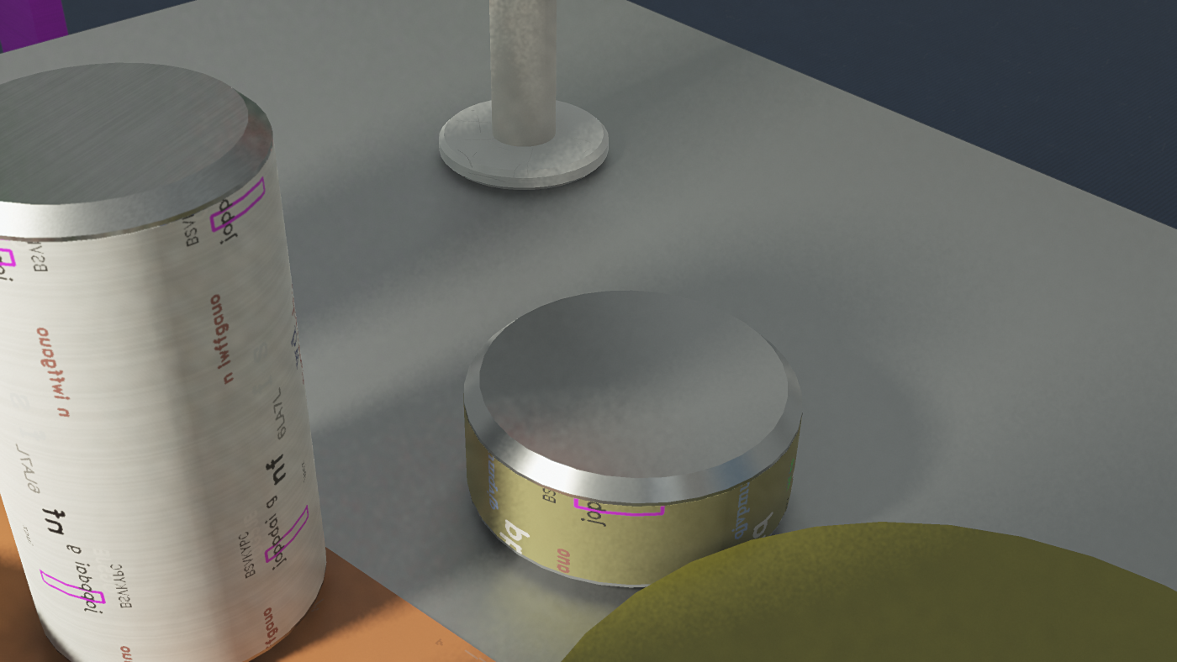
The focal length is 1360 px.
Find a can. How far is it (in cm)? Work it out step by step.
Position in the image: (629, 435)
Edge pixels: (465, 438), (798, 438)
Size in the image = 798 − 465 = 333 px
True size ≈ 8.0 cm
Distance from the camera = focal length × true size / size in the image = 1360 × 8.0 / 333 = 32.7 cm
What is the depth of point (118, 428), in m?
0.254
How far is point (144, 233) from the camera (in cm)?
23.4
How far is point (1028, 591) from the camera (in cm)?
31.2
